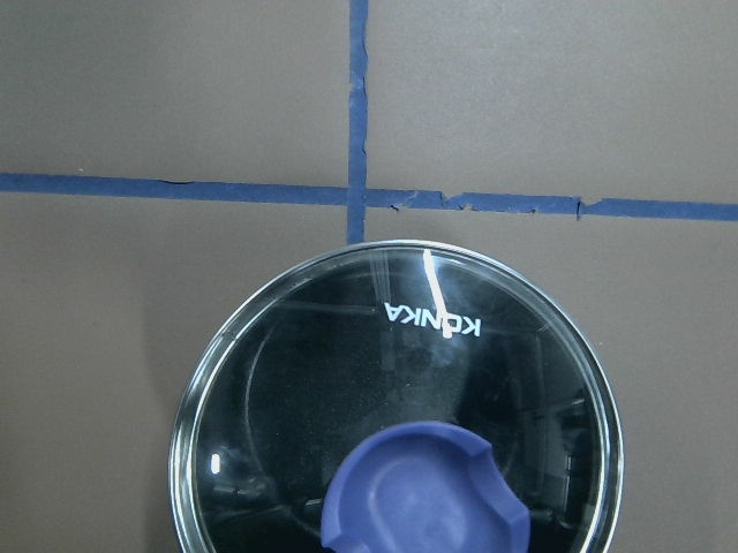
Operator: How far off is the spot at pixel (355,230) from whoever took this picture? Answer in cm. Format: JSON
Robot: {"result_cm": 29.5}
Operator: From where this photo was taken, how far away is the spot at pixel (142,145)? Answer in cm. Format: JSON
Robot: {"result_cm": 28.7}
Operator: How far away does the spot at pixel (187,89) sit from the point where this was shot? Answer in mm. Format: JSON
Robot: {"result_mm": 289}
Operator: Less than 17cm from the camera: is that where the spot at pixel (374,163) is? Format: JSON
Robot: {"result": false}
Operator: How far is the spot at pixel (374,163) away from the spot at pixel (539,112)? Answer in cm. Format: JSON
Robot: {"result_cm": 9.8}
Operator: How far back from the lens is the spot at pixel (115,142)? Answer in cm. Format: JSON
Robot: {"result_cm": 28.6}
